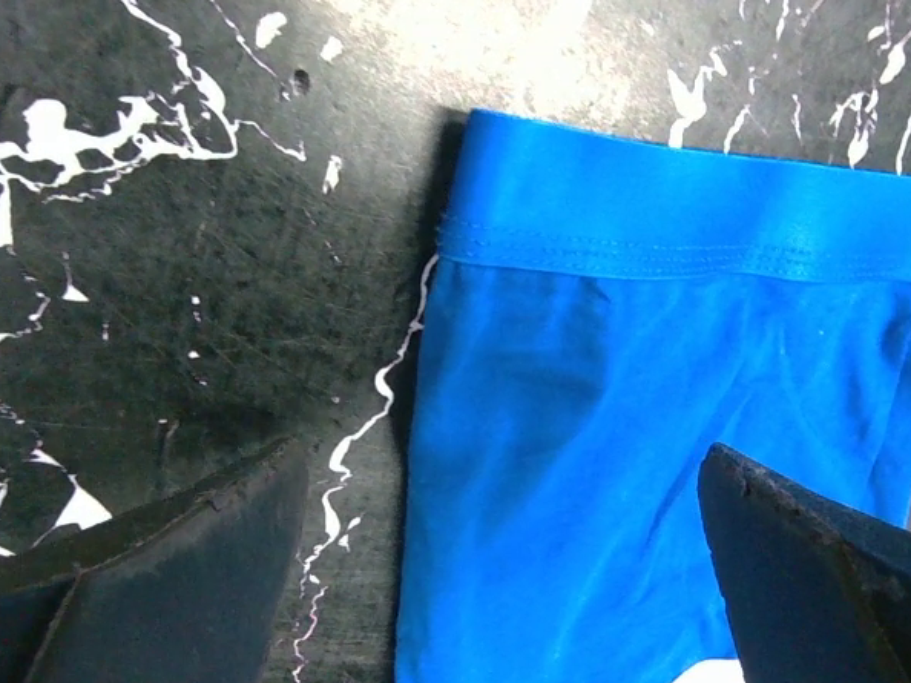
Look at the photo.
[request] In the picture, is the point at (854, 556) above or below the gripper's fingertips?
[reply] below
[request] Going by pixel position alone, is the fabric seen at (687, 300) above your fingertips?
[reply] yes
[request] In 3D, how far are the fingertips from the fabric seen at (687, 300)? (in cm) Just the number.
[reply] 6.4
